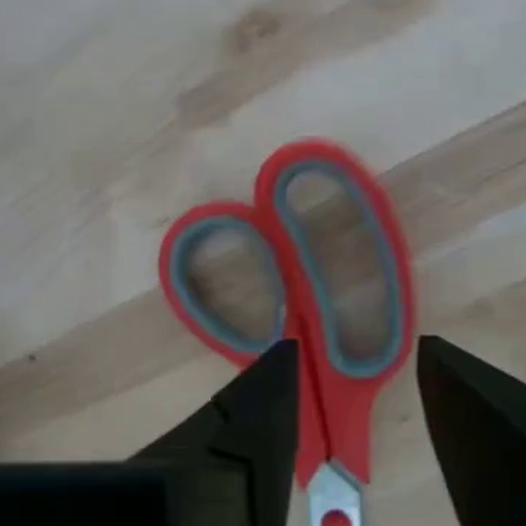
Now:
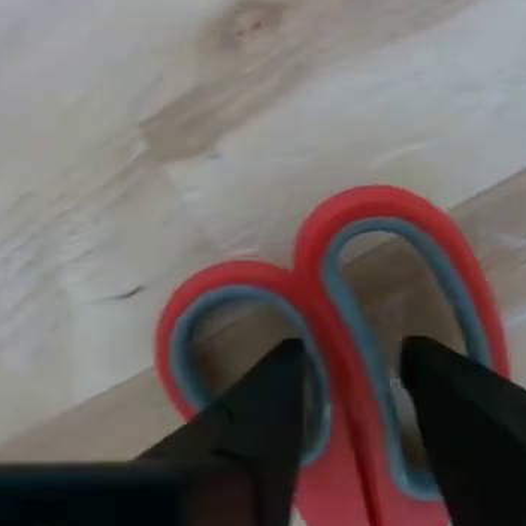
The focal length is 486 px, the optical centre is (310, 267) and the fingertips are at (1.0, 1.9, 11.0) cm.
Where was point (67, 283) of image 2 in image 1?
[113, 213]
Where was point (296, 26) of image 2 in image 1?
[285, 35]
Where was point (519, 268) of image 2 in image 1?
[446, 212]
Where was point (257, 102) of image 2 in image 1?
[256, 86]
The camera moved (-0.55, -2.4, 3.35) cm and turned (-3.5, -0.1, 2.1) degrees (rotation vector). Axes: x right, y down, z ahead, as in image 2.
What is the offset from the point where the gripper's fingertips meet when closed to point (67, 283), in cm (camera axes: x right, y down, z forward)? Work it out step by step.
In image 1: (113, 213)
Lens distortion: small
With the camera's turn undone = (113, 213) rotated by (3.5, 0.1, -2.1) degrees = (110, 190)
Disparity in y = 190 - 283 = -93 px
Pixels from centre = 190 - 267 = -77 px
Depth = (focal length × move down - pixels from centre × move ahead) / disparity = (486 × (-2.4) - (-77) × 3.35) / (-93) = (-1166.4 - (-257.95)) / (-93) = -908.45 / (-93) = 9.8 cm
Right of the camera = (x - centre x) × depth / focal length = (67 - 310) × 9.8 / 486 = -4.9 cm
Down from the camera = (y - centre y) × depth / focal length = (283 - 267) × 9.8 / 486 = 0.3 cm
From the fingertips = (right, down, depth) - fingertips = (-4.9, 0.3, 9.8) - (1.0, 1.9, 11.0) = (-5.9, -1.6, -1.2) cm
Would the fingertips close on that exact spot? no
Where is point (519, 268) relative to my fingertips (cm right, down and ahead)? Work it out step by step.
In image 1: (446, 212)
Lens distortion: small
With the camera's turn undone = (446, 212) rotated by (3.5, 0.1, -2.1) degrees = (445, 177)
Disparity in y = 177 - 268 = -91 px
Pixels from centre = 177 - 267 = -90 px
Depth = (focal length × move down - pixels from centre × move ahead) / disparity = (486 × (-2.4) - (-90) × 3.35) / (-91) = (-1166.4 - (-301.5)) / (-91) = -864.9 / (-91) = 9.5 cm
Right of the camera = (x - centre x) × depth / focal length = (519 - 310) × 9.5 / 486 = 4.1 cm
Down from the camera = (y - centre y) × depth / focal length = (268 - 267) × 9.5 / 486 = 0.0 cm
From the fingertips = (right, down, depth) - fingertips = (4.1, 0.0, 9.5) - (1.0, 1.9, 11.0) = (3.1, -1.9, -1.5) cm
Would the fingertips close on that exact spot? no
